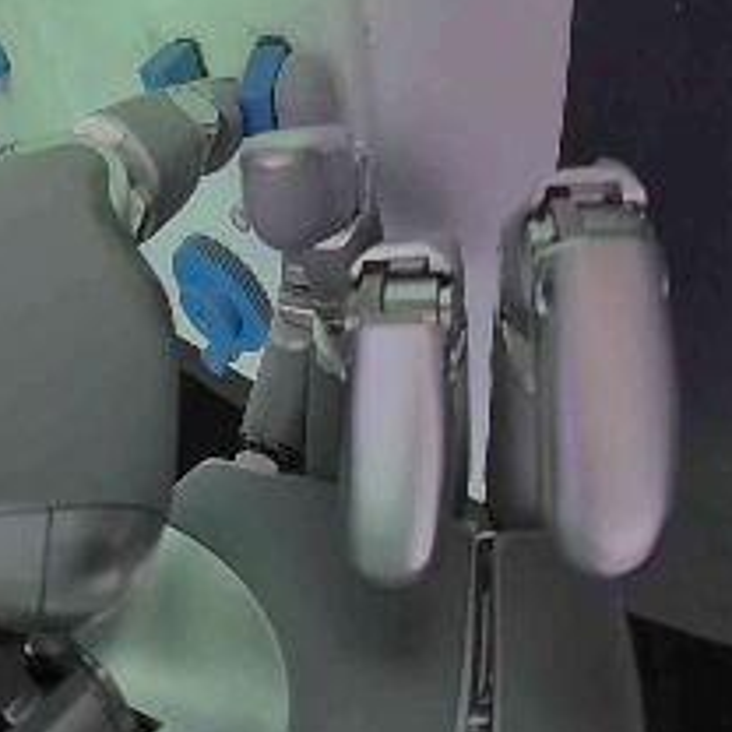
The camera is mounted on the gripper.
Depth to the surface at (230, 5), please.
11.2 cm

Camera-to-surface at (550, 1) range?
9.0 cm

Distance from camera: which is greater, the surface at (497, 93) or the surface at (198, 297)?
the surface at (198, 297)

Looking at this photo, is the surface at (557, 22) farther from the camera than the surface at (297, 40)? True or false?
false

Is the separation between the surface at (480, 58) and the camera under 6 cm? True or false?
false

